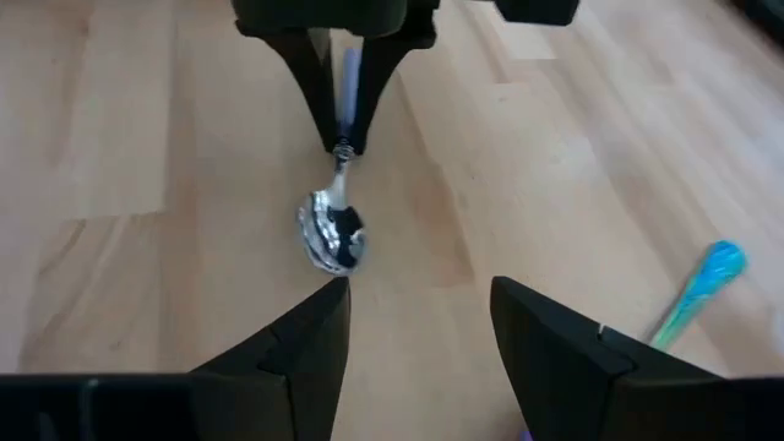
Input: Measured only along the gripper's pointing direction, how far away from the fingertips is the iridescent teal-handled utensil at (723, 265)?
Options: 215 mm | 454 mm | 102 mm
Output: 102 mm
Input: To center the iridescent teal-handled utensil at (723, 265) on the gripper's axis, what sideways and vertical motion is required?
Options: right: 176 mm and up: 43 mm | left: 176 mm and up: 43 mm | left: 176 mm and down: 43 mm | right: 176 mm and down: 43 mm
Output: right: 176 mm and down: 43 mm
